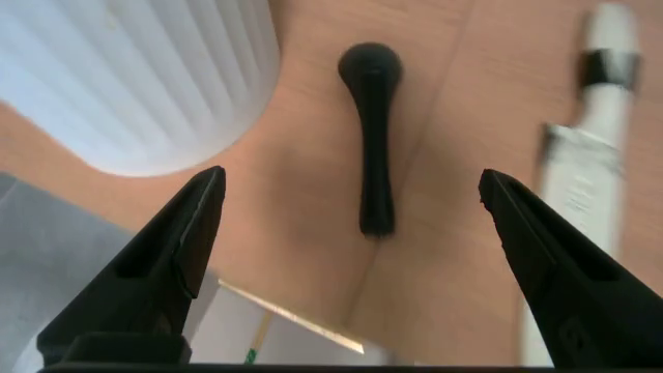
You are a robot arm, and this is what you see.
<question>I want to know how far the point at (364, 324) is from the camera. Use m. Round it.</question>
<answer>around 0.19 m</answer>
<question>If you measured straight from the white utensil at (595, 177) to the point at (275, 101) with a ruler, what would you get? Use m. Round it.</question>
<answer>around 0.21 m</answer>
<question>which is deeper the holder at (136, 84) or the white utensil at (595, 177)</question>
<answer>the white utensil</answer>
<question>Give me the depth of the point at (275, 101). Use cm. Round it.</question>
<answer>around 24 cm</answer>
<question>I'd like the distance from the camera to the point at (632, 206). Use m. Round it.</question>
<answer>around 0.21 m</answer>
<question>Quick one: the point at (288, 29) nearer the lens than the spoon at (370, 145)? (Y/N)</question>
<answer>N</answer>
